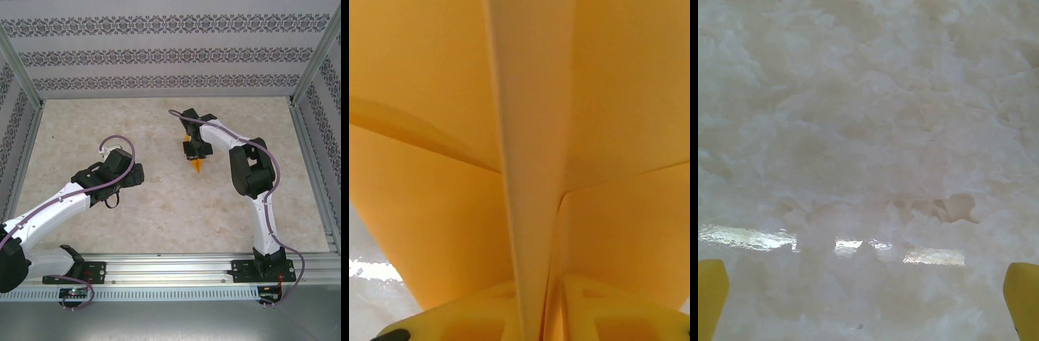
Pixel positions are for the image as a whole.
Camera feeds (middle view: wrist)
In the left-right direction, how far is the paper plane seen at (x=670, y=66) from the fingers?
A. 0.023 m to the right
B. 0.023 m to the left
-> A
